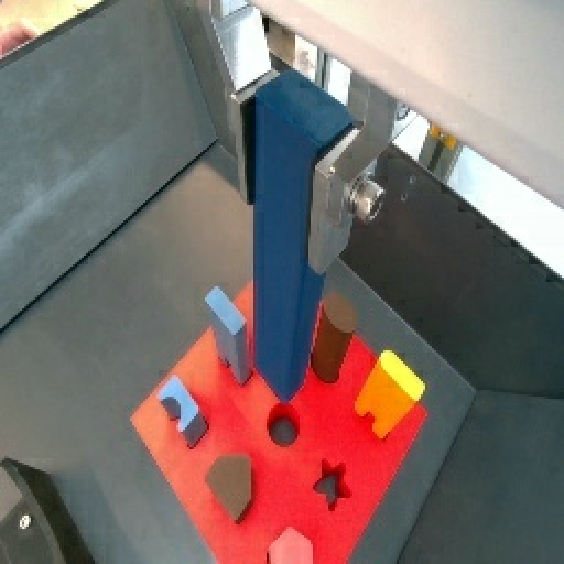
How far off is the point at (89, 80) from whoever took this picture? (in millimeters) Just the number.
498

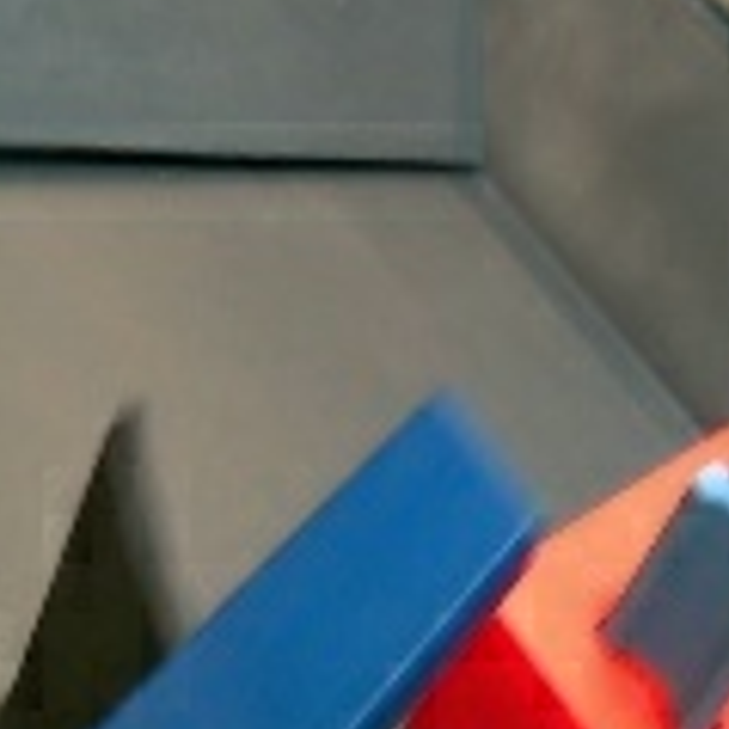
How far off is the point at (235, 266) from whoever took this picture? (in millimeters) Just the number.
418

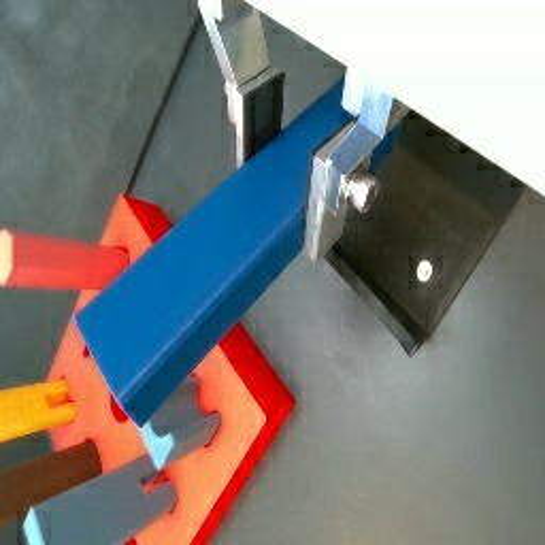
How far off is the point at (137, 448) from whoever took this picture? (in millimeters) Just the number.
310

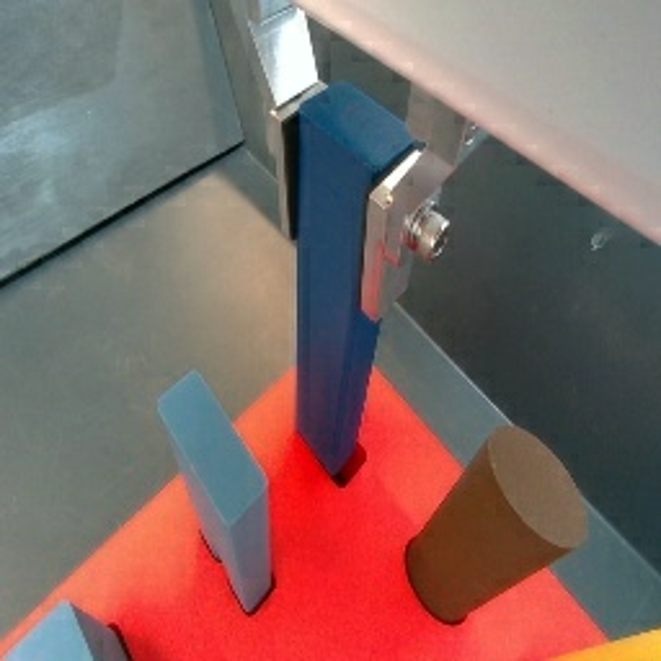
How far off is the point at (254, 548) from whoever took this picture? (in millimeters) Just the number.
141

